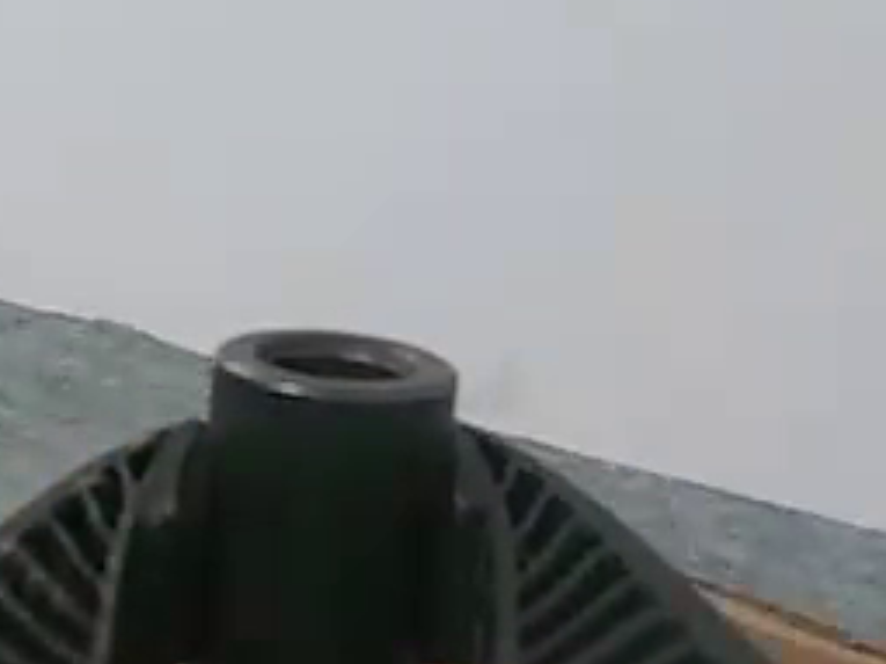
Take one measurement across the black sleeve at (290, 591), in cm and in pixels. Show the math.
Real size ~ 1.9 cm
Endpoints: (203, 584), (445, 606)
Size in the image = sqrt((445 - 203)**2 + (606 - 584)**2) = 243 px
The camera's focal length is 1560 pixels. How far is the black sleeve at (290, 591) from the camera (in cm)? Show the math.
Distance from the camera = focal length * real size / size in the image = 1560 * 1.9 / 243 = 12.2 cm
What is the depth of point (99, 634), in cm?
9.8
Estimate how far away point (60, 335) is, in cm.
45.7
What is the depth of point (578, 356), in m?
0.40
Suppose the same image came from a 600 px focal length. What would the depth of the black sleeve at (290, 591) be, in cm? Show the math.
Distance from the camera = focal length * real size / size in the image = 600 * 1.9 / 243 = 4.7 cm
